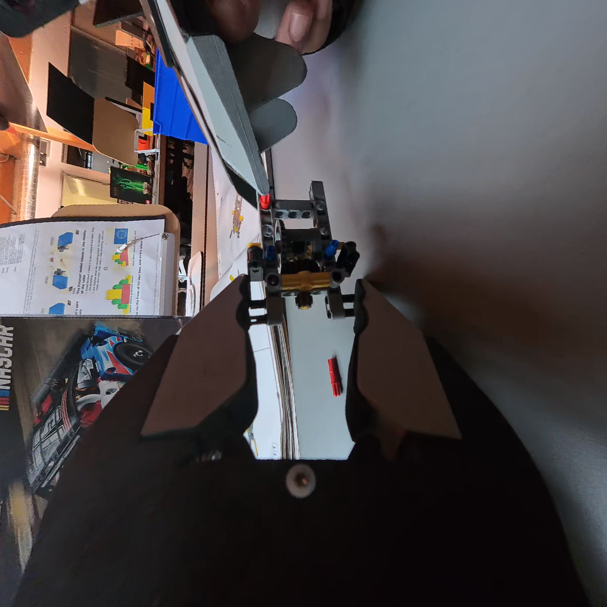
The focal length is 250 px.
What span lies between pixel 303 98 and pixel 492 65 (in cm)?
16.2

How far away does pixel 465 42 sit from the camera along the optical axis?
108 mm

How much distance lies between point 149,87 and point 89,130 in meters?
0.71

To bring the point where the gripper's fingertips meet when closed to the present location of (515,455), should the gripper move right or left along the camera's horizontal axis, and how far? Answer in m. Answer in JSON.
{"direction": "right", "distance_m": 0.048}

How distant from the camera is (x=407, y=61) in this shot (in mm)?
132

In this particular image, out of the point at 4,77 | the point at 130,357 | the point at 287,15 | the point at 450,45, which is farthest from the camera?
the point at 4,77

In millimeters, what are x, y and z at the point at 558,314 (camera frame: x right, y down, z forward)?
(81, 4, 81)

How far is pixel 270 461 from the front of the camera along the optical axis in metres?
0.05

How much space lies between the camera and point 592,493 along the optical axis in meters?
0.07

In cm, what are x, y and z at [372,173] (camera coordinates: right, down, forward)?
(4.0, -7.6, 14.9)

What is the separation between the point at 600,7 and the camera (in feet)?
0.25

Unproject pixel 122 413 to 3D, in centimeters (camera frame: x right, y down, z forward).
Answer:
(-4.7, 2.9, 6.6)

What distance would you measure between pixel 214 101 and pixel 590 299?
0.16 metres

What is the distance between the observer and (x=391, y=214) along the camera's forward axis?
137 millimetres

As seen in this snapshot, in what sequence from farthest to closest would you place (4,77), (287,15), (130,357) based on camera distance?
1. (4,77)
2. (130,357)
3. (287,15)

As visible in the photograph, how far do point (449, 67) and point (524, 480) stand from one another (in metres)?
0.16

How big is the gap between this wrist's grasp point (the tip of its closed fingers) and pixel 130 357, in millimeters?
320

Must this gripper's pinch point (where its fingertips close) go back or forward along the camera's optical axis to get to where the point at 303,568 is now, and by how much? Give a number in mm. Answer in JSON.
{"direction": "back", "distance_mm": 112}

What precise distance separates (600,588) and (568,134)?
5.29 inches

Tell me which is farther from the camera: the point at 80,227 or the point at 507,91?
the point at 80,227

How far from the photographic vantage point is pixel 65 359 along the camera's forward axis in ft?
1.02

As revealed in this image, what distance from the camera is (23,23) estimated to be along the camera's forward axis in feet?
0.44

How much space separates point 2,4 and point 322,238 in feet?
0.63

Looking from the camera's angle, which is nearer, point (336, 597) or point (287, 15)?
point (336, 597)

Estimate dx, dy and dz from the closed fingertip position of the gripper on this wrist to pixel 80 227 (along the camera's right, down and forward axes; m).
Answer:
(-0.414, -0.126, 0.320)

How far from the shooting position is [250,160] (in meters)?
0.12

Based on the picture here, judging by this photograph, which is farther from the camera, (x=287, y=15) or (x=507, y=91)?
(x=287, y=15)
